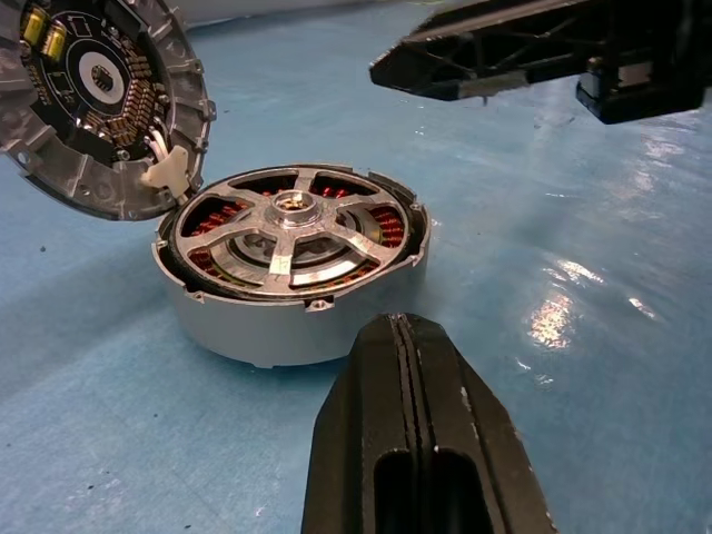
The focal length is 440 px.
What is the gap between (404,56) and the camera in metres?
0.147

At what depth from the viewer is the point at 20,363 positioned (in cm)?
14.4

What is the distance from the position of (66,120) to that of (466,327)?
5.60 inches

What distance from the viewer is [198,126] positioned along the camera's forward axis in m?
0.166

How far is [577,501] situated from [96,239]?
0.689ft

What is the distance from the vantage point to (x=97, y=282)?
0.177 m

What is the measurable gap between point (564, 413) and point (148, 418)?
0.414ft

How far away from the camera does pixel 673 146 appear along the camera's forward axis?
31.4 centimetres

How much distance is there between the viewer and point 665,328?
0.545 feet

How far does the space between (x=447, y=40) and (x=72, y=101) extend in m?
0.112

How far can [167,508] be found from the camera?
111 mm

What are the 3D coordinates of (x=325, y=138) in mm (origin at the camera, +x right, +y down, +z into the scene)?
(-22, -90, 302)

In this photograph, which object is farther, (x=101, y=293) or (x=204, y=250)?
(x=101, y=293)

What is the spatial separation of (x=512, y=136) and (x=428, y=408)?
0.295 m

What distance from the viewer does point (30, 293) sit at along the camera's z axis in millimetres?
171

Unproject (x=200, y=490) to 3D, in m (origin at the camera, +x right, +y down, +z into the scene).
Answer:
(-0.041, 0.058, 0.115)

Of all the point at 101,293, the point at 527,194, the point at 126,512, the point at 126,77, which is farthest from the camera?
the point at 527,194

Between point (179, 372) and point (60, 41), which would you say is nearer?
point (60, 41)

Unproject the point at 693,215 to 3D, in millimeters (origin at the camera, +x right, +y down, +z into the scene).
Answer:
(184, -30, 237)

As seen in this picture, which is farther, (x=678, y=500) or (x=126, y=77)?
(x=126, y=77)

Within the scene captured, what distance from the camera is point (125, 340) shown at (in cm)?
15.4

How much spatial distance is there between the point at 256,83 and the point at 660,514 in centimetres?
40.2

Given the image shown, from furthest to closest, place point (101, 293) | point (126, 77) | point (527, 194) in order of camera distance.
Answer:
1. point (527, 194)
2. point (101, 293)
3. point (126, 77)
